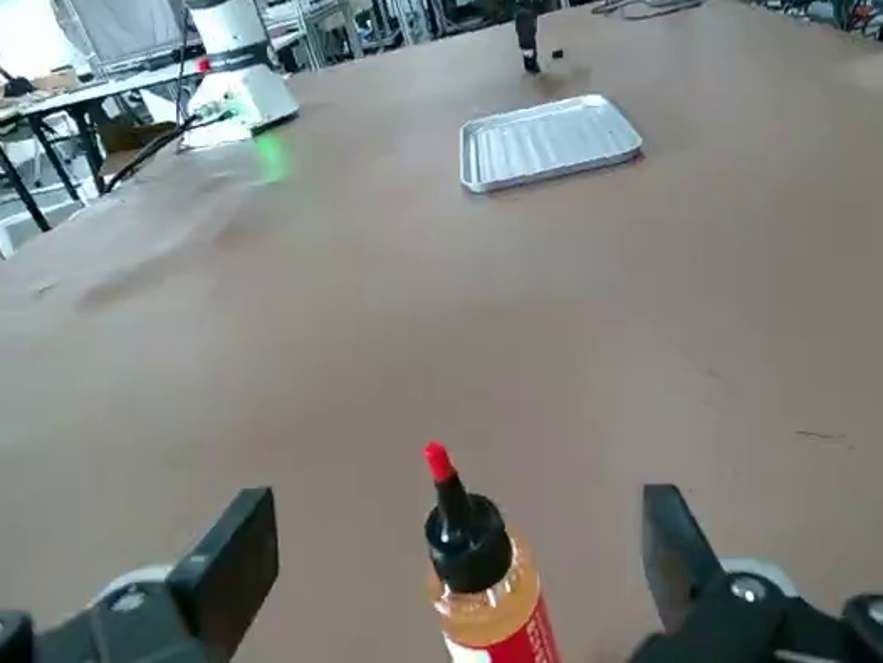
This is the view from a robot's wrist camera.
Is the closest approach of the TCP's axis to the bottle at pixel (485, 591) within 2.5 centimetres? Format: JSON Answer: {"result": false}
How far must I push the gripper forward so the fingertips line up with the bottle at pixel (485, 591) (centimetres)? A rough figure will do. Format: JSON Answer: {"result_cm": 2}
